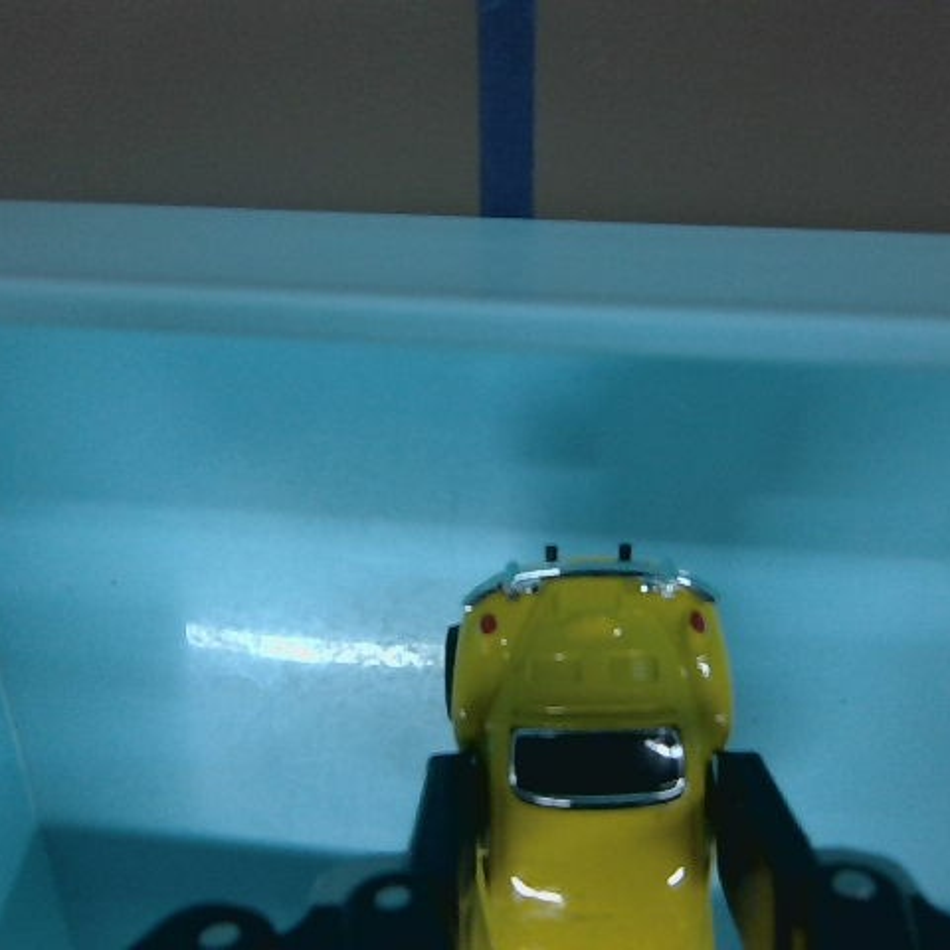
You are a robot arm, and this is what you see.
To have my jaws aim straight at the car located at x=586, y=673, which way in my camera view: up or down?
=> up
